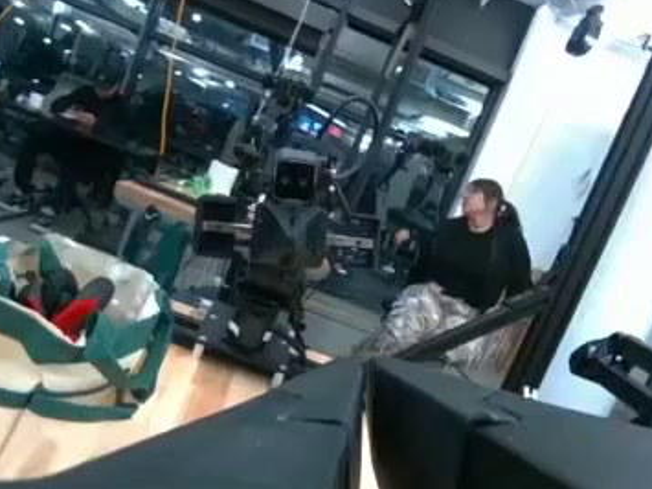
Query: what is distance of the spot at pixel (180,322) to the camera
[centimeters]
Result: The spot at pixel (180,322) sits about 79.7 centimeters away.
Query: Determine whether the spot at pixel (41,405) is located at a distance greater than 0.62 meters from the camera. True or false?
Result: False
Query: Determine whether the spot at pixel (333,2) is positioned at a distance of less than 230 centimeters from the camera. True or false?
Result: False
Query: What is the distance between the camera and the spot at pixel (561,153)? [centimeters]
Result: 469.0 centimeters or so.
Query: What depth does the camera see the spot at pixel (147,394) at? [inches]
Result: Depth: 15.3 inches.
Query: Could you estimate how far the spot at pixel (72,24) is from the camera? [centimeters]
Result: 439.2 centimeters.
